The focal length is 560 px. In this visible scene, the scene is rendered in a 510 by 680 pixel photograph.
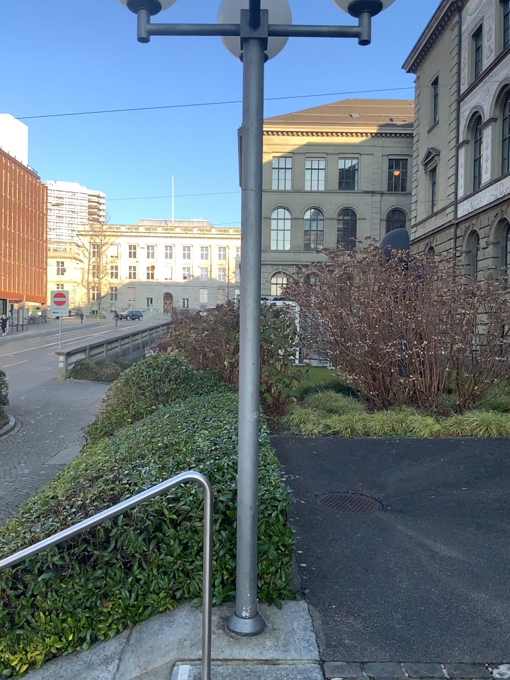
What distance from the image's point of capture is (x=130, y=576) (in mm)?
3396

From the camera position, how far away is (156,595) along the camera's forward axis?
3.31 meters

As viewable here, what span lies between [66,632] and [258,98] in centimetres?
321

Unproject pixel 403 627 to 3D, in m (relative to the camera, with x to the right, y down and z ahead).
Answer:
(0.81, 1.59, 3.06)

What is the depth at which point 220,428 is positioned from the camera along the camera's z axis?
4.99 meters

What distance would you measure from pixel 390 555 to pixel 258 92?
319 cm

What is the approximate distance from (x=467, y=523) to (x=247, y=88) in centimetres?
380

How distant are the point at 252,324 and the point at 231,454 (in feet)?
5.62

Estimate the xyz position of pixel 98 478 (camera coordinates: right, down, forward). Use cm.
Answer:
(-116, 109, 422)

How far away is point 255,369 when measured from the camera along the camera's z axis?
3012mm

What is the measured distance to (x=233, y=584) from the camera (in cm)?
310

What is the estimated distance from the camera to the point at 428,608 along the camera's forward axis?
3.26 m

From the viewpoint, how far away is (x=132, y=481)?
4043 millimetres

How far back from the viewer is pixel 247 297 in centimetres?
299

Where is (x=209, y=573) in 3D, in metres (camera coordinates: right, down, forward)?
(-0.26, 1.43, 3.35)

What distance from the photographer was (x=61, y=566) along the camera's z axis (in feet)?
11.5

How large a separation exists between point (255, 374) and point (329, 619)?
1.44 meters

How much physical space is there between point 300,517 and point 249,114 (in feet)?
11.1
